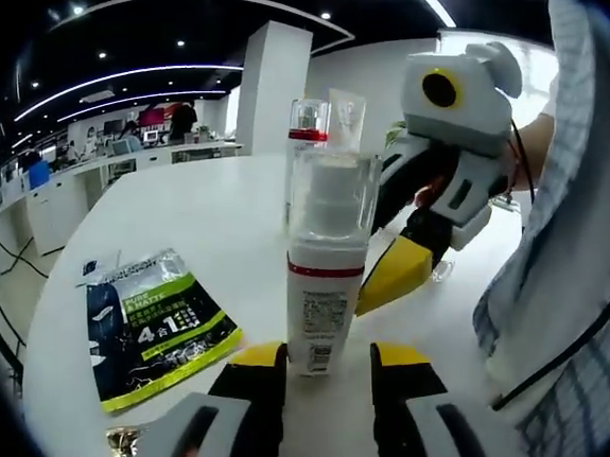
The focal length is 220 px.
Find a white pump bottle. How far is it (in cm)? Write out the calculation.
Pixel: (325, 280)
Edges: (286, 257), (364, 264)
Size in the image = √((364 − 286)² + (264 − 257)²) = 78 px
Physical size ≈ 2.8 cm
Depth = focal length × physical size ÷ size in the image = 220 × 2.8 ÷ 78 = 7.9 cm
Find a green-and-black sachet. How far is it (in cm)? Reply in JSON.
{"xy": [155, 328], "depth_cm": 11.9}
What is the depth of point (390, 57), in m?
2.088
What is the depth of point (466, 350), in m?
0.138
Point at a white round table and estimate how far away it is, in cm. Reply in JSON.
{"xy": [187, 227], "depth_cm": 26.8}
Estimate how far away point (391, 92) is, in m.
2.253
